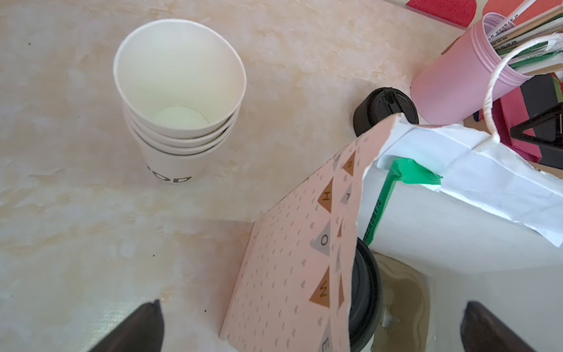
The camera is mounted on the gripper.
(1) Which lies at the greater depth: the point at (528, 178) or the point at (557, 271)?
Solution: The point at (557, 271)
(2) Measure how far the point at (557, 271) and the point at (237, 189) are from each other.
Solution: 0.306 m
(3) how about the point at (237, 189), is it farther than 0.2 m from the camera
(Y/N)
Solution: Y
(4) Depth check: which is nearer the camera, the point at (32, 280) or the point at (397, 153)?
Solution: The point at (397, 153)
